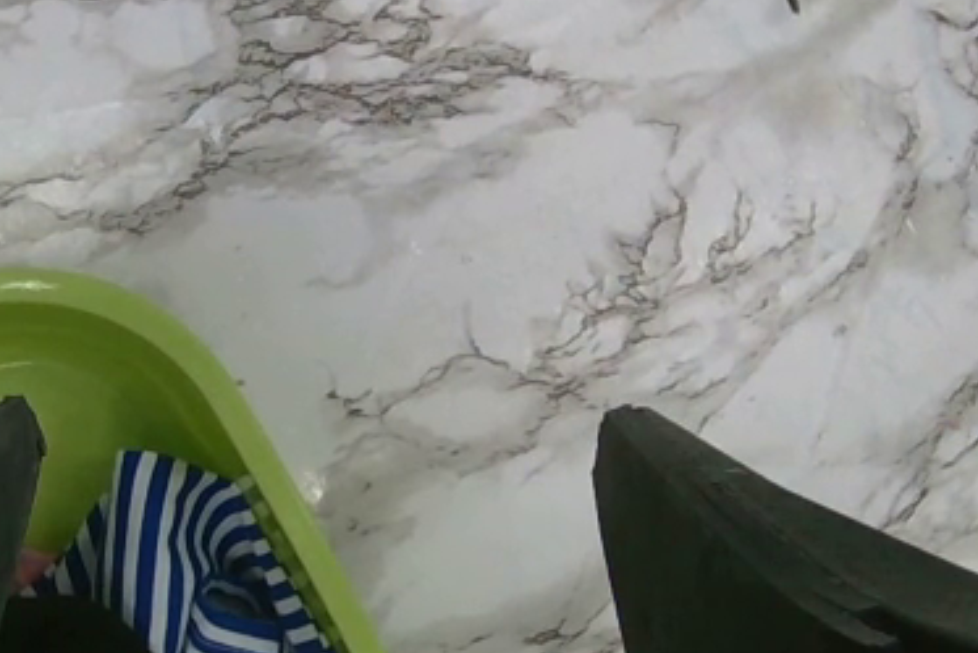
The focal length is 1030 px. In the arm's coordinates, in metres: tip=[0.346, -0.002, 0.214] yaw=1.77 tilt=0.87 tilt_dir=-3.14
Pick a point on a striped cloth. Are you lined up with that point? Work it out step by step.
Striped cloth: pixel (174, 549)
Where the gripper would land, going straight down: (212, 349)
Gap right in the image ≈ -0.014 m
Gap up in the image ≈ -0.055 m
Image right, in the arm's axes = (cos(yaw), sin(yaw)) = (cos(1.77), sin(1.77)) = (-0.198, 0.980)
Image up, in the arm's axes = (-sin(yaw), cos(yaw)) = (-0.980, -0.198)
Move = gap right × image right + gap up × image up = -0.014 × (-0.198, 0.980) + (-0.055) × (-0.980, -0.198) = (0.057, -0.003) m
Goal = tip + move = (0.346, -0.002) + (0.057, -0.003) = (0.403, -0.005) m
Distance to move = √(0.057² + (-0.003)²) = 0.057 m
Lined up (within 0.02 m)? 0.057 ≥ 0.02, so no
